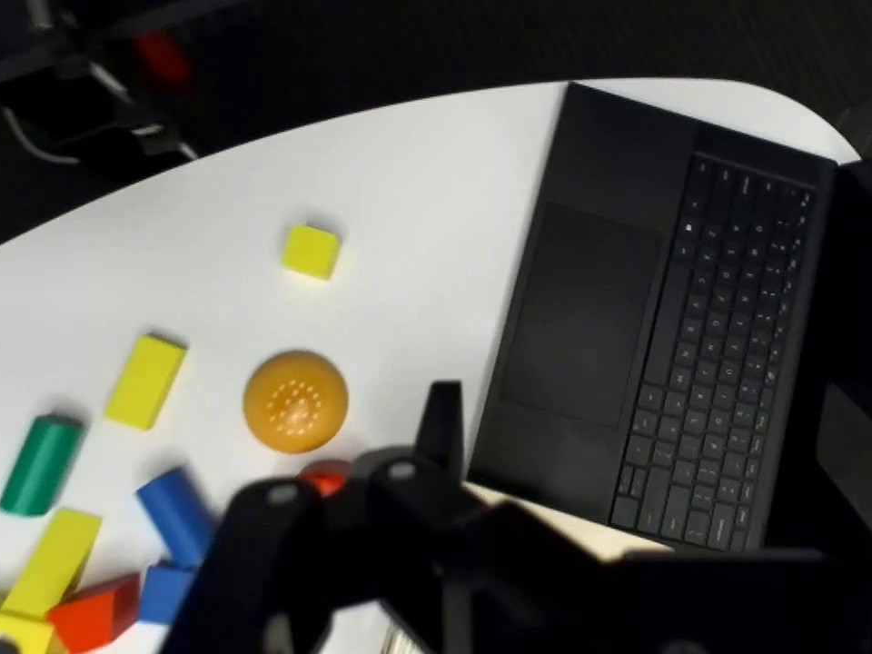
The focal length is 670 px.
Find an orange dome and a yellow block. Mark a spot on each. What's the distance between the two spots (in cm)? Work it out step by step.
Orange dome: pixel (297, 391), depth ~ 45.0 cm
Yellow block: pixel (156, 357), depth ~ 44.7 cm
Gap across the image ~ 9.6 cm
Depth gap = 45.0 - 44.7 = 0.3 cm
Distance = sqrt(gap across the image**2 + depth gap**2) = sqrt(9.6**2 + 0.3**2) = 9.6 cm
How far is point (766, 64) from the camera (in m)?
1.42
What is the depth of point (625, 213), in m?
0.49
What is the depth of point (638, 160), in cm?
49.7
